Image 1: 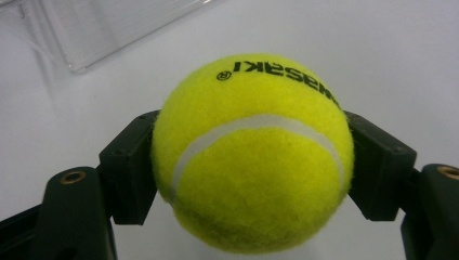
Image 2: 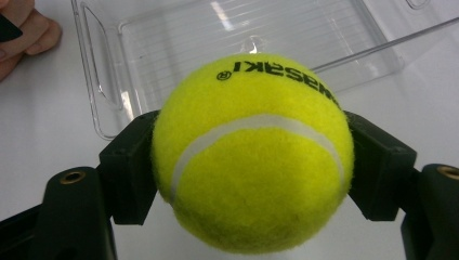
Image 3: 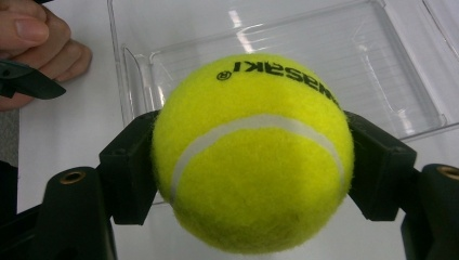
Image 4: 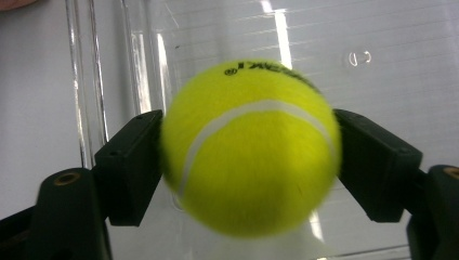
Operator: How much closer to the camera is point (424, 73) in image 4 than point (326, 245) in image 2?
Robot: 3.8 cm.
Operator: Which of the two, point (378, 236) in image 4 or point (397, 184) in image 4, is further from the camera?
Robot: Point (378, 236) in image 4.
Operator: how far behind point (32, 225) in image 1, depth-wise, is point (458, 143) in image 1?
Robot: 11.2 cm.
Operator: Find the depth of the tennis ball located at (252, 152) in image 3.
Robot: 5.7 cm.
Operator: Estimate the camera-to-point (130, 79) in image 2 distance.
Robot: 23.7 cm.
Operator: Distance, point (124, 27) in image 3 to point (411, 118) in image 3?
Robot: 31.1 cm.
